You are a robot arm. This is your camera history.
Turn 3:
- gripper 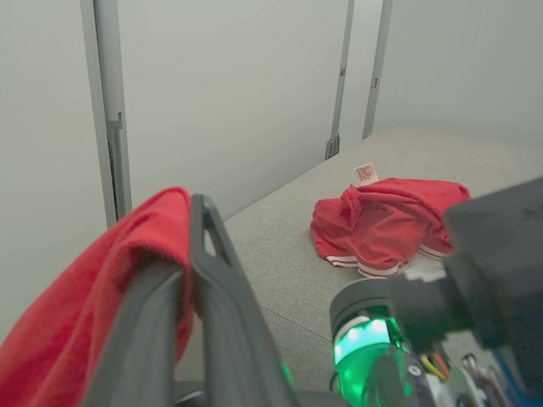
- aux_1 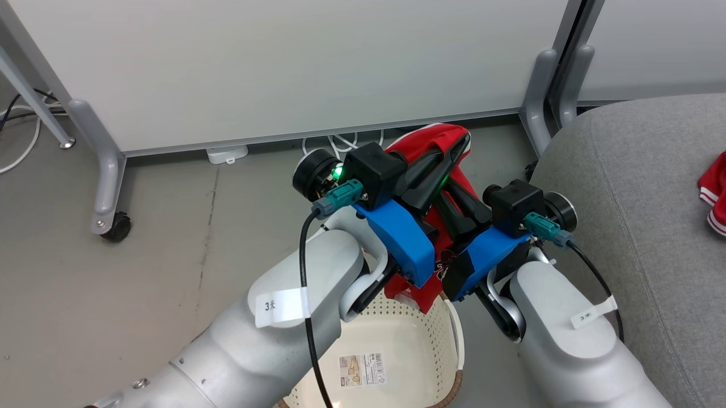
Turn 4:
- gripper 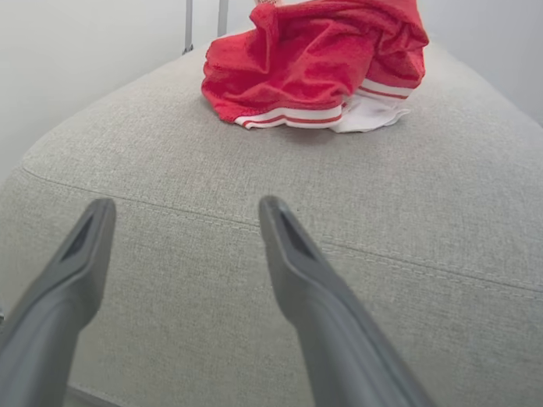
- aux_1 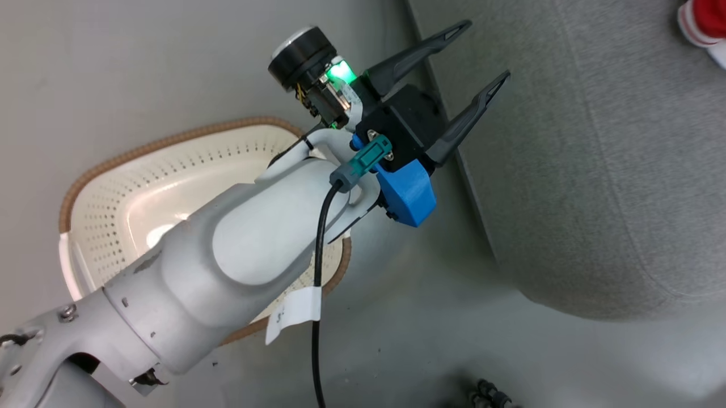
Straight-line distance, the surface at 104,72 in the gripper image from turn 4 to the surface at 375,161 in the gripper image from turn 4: 796 millimetres.
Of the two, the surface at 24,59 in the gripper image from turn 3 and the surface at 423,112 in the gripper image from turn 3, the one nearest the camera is the surface at 24,59 in the gripper image from turn 3.
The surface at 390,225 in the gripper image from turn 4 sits 271 millimetres from the camera.
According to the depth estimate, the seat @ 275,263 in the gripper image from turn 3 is 548 millimetres from the camera.
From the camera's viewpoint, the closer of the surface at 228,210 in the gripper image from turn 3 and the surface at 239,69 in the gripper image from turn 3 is the surface at 239,69 in the gripper image from turn 3.
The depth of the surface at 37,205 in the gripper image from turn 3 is 599 millimetres.
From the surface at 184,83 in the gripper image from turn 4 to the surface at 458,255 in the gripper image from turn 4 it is 336 millimetres.
